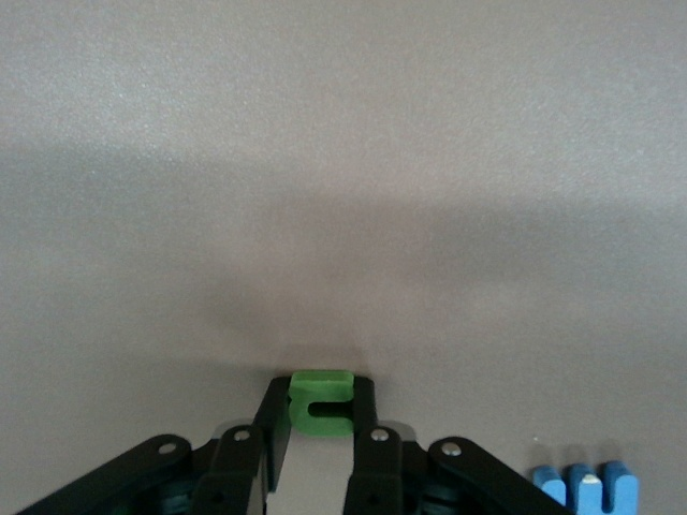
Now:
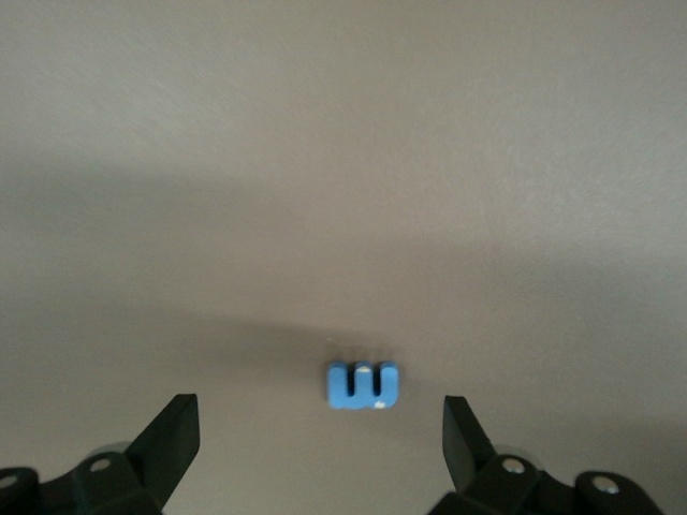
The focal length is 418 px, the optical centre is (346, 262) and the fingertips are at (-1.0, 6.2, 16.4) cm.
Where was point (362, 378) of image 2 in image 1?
[586, 491]
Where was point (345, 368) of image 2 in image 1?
[558, 475]
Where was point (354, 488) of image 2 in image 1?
out of view
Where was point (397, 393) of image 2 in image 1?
[636, 504]
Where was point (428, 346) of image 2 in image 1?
[672, 438]
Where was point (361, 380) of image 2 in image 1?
[584, 494]
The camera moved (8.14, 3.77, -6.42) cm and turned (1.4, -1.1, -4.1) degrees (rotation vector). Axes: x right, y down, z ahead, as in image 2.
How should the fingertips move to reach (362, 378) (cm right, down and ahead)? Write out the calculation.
Match in image 1: (586, 491)
Lens distortion: small
Corrected for the turn = (586, 491) rotated by (-1.4, 1.1, 4.1) degrees = (582, 524)
Shift in x = 582 − 362 = 220 px
Pixels from centre = 582 − 346 = 236 px
Depth = (focal length × move right − pixels from centre × move ahead) / shift = (418 × 8.14 − 236 × (-6.42)) / 220 = (3402.52 − (-1515.12)) / 220 = 4917.64 / 220 = 22.4 cm
Right of the camera = (x − centre x) × depth / focal length = (362 − 346) × 22.4 / 418 = 0.9 cm
Down from the camera = (y − centre y) × depth / focal length = (378 − 262) × 22.4 / 418 = 6.2 cm
Offset = (right, down, depth) − fingertips = (0.9, 6.2, 22.4) − (-1.0, 6.2, 16.4) = (1.9, 0.0, 6.0) cm
If I closed now, would that point be between the fingertips? no
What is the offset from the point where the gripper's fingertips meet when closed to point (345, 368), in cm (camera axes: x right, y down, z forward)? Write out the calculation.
Match in image 1: (558, 475)
Lens distortion: small
Corrected for the turn = (558, 475) rotated by (-1.4, 1.1, 4.1) degrees = (555, 506)
Shift in x = 555 − 345 = 210 px
Pixels from centre = 555 − 346 = 209 px
Depth = (focal length × move right − pixels from centre × move ahead) / shift = (418 × 8.14 − 209 × (-6.42)) / 210 = (3402.52 − (-1341.78)) / 210 = 4744.3 / 210 = 22.6 cm
Right of the camera = (x − centre x) × depth / focal length = (345 − 346) × 22.6 / 418 = -0.1 cm
Down from the camera = (y − centre y) × depth / focal length = (368 − 262) × 22.6 / 418 = 5.7 cm
Offset = (right, down, depth) − fingertips = (-0.1, 5.7, 22.6) − (-1.0, 6.2, 16.4) = (0.9, -0.5, 6.2) cm
If I closed now, would that point be between the fingertips? no
